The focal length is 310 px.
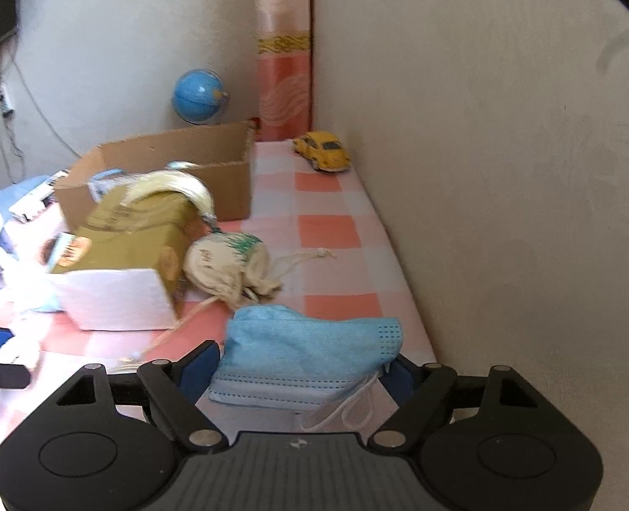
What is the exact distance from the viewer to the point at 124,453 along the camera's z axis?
4.3cm

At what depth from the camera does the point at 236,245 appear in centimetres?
23.6

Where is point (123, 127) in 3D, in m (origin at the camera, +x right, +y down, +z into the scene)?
(-0.835, -0.584, 1.115)

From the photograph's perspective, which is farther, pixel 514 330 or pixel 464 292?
pixel 464 292

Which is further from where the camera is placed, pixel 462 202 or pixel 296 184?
pixel 296 184

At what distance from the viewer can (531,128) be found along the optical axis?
106 mm

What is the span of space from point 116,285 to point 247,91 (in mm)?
1198

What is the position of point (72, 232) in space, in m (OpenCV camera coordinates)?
(-0.280, -0.032, 0.283)

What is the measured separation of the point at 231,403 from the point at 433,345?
0.501ft

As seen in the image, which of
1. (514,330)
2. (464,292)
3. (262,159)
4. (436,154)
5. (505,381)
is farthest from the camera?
(262,159)

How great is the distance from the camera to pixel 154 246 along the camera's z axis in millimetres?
180

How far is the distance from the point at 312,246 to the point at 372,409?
15.4cm

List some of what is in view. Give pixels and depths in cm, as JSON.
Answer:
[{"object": "blue mask", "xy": [309, 352], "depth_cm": 11.3}]

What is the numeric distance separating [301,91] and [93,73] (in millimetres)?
967

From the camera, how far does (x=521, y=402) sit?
6.6 cm

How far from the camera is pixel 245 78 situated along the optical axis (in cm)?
109.6

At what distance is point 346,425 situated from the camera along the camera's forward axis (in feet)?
0.498

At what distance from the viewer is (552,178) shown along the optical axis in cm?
9.9
